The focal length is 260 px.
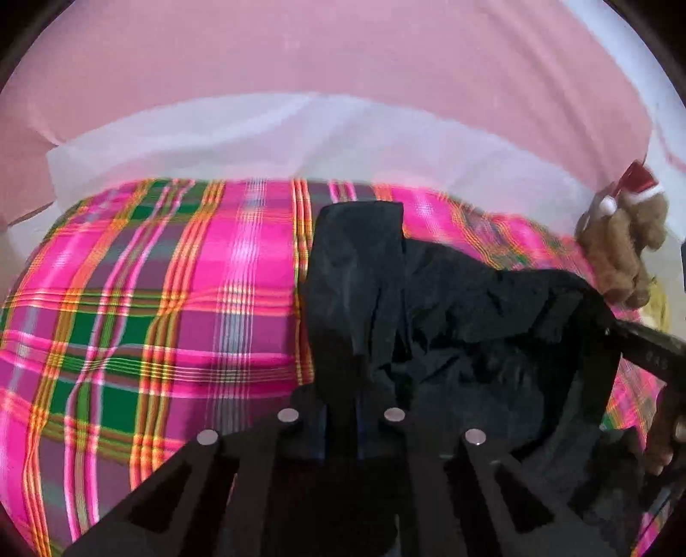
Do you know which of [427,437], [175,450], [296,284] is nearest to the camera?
[427,437]

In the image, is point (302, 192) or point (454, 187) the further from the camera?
point (454, 187)

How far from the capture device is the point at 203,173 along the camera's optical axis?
0.372 m

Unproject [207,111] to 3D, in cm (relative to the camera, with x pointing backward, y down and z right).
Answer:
(-29.8, -28.4, -20.5)

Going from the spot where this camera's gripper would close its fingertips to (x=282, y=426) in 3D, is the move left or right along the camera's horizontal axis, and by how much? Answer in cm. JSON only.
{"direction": "left", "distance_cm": 1.7}

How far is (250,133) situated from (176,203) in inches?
6.21

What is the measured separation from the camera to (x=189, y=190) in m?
0.341

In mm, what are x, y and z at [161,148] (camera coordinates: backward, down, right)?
(-319, -246, -300)

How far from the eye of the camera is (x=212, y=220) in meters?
0.296

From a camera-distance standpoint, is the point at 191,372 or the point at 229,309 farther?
the point at 229,309

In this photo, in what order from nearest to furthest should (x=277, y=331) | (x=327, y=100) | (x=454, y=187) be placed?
(x=277, y=331)
(x=327, y=100)
(x=454, y=187)

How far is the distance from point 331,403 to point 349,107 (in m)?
0.407

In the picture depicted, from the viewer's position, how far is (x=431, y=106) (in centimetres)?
33.5

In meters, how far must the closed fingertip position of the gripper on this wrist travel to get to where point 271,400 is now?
0.086

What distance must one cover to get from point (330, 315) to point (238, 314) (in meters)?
0.119

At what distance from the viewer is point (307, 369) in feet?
0.676

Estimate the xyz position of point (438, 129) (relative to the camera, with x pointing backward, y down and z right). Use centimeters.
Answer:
(-36.5, -28.3, 17.0)

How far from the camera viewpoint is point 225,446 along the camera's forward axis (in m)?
0.063

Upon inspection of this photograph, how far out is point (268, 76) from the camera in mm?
279

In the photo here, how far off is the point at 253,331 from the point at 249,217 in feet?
0.541

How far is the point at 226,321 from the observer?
21.3 cm

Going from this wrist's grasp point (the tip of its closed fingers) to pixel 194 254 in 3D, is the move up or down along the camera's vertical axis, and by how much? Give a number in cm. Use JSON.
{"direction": "up", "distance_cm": 7.8}

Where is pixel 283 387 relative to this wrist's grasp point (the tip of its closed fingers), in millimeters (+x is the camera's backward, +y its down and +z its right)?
(-61, 38, -43)

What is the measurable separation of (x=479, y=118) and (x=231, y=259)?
46.8 centimetres

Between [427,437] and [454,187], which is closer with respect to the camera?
[427,437]

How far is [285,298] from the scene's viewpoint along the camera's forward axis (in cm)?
24.3

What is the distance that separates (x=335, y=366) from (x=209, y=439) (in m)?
0.066
